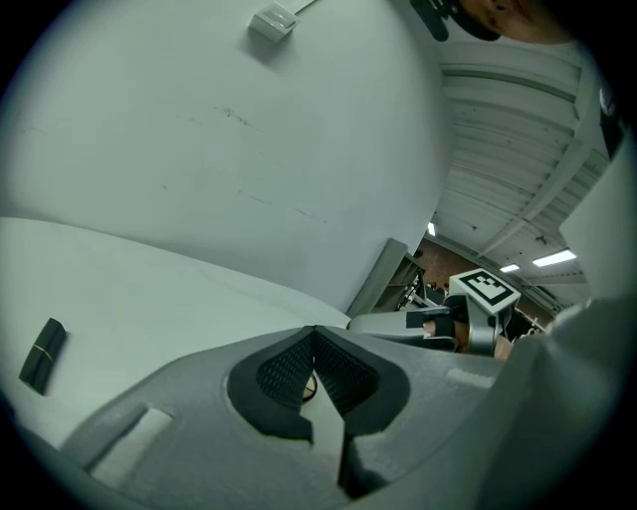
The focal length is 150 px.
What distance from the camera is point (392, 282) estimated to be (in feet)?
3.41

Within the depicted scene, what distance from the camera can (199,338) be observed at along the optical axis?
14.8cm

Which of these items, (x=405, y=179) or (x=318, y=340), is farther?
(x=405, y=179)

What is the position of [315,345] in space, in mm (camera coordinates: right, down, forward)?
(-1, 67, 99)

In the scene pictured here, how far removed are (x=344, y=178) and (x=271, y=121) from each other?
0.987 ft

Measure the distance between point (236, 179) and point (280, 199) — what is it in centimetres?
12.5

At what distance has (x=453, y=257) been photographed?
4.34 metres

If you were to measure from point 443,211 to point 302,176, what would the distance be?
4.59 m

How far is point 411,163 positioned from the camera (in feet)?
2.41

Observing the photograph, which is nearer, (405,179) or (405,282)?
(405,179)

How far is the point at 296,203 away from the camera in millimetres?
426

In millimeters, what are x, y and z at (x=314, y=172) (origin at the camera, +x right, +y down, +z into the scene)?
(-9, -238, 414)

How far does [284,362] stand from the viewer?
0.07 m

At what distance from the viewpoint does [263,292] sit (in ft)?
1.02

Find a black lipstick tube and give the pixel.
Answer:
(42,355)

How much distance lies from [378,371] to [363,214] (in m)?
0.67

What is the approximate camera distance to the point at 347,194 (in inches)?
21.09

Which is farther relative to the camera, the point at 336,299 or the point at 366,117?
the point at 336,299
